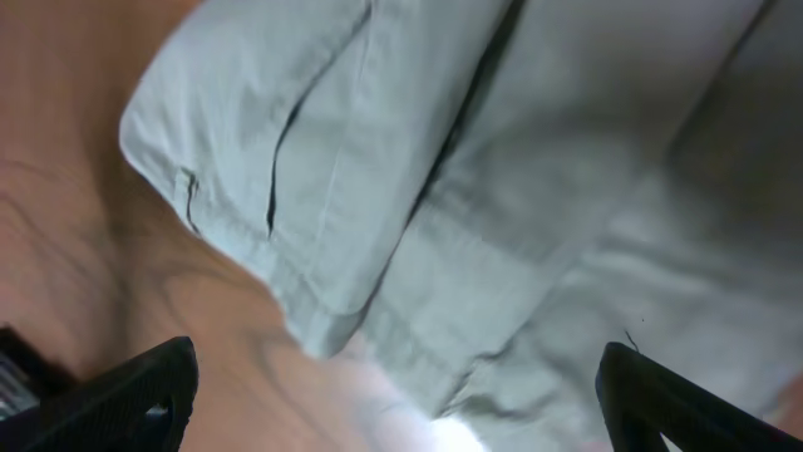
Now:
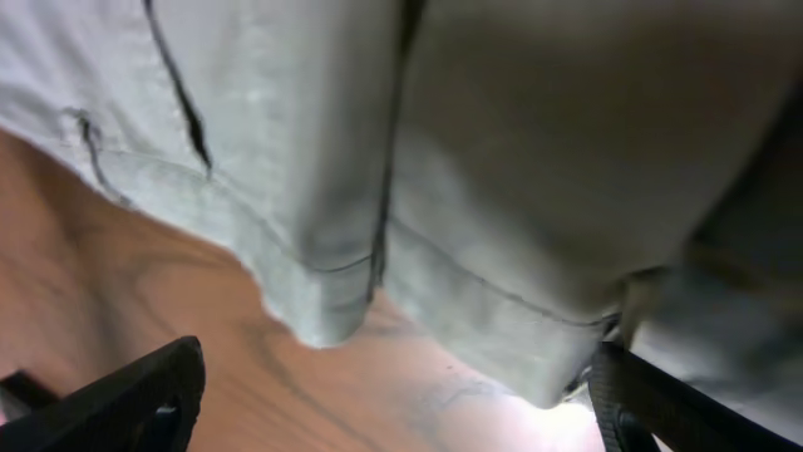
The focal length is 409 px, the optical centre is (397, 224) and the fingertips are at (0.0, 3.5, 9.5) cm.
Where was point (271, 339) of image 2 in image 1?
[267, 347]
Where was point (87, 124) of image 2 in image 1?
[193, 181]
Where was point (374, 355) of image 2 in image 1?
[341, 370]
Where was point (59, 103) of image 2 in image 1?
[179, 163]
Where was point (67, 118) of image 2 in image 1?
[182, 175]
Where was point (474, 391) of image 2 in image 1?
[400, 406]
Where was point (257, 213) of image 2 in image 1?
[298, 269]
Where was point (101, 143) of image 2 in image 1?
[196, 193]
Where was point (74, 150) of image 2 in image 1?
[177, 193]
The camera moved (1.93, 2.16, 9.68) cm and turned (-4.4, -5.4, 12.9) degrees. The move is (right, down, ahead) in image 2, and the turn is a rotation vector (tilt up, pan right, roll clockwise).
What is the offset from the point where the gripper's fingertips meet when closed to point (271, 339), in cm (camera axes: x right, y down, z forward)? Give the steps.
Same point in image 1: (267, 347)
Lens distortion: small
With the camera's turn undone = (267, 347) rotated by (4.4, 5.4, -12.9) degrees = (336, 332)
Disparity in x = 336 − 271 = 65 px
Pixels from centre = 336 − 397 = -61 px
Depth = (focal length × move right − pixels from centre × move ahead) ÷ disparity = (409 × 1.93 − (-61) × 9.68) ÷ 65 = (789.37 − (-590.48)) ÷ 65 = 1379.85 ÷ 65 = 21.2 cm
Right of the camera = (x − centre x) × depth ÷ focal length = (271 − 397) × 21.2 ÷ 409 = -6.5 cm
Down from the camera = (y − centre y) × depth ÷ focal length = (339 − 224) × 21.2 ÷ 409 = 6.0 cm
Offset = (right, down, depth) − fingertips = (-6.5, 6.0, 21.2) − (0.0, 3.5, 9.5) = (-6.5, 2.5, 11.7) cm
Between the fingers? no
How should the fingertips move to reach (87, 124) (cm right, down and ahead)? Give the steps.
Same point in image 1: (193, 181)
Lens distortion: small
With the camera's turn undone = (193, 181) rotated by (4.4, 5.4, -12.9) degrees = (230, 193)
Disparity in x = 230 − 87 = 143 px
Pixels from centre = 230 − 397 = -167 px
Depth = (focal length × move right − pixels from centre × move ahead) ÷ disparity = (409 × 1.93 − (-167) × 9.68) ÷ 143 = (789.37 − (-1616.56)) ÷ 143 = 2405.93 ÷ 143 = 16.8 cm
Right of the camera ≈ -12.9 cm
Down from the camera ≈ -4.2 cm
Offset = (right, down, depth) − fingertips = (-12.9, -4.2, 16.8) − (0.0, 3.5, 9.5) = (-12.9, -7.7, 7.3) cm
Between the fingers? no
